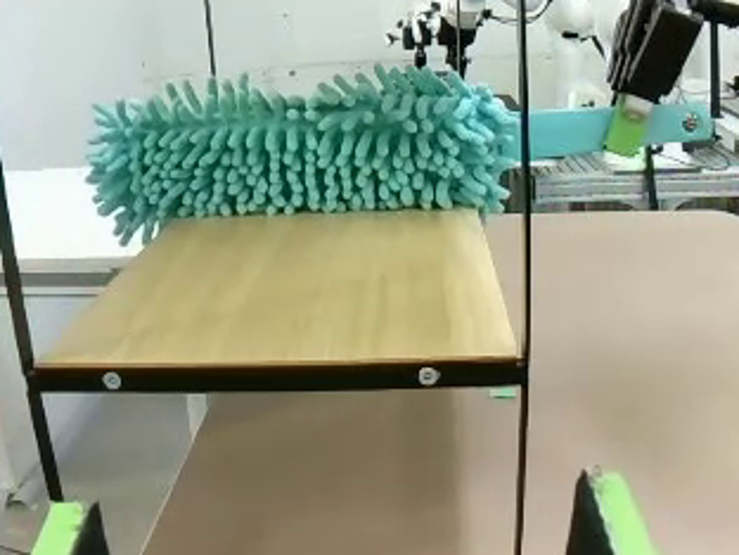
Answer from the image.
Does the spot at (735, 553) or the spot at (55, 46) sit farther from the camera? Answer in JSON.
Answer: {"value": "spot at (55, 46)"}
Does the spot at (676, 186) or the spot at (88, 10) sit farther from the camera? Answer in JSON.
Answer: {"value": "spot at (88, 10)"}
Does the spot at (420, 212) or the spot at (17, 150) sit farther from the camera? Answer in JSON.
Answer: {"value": "spot at (17, 150)"}
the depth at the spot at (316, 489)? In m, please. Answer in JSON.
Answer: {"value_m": 0.53}
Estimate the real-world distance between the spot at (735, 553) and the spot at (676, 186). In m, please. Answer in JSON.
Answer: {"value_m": 1.66}
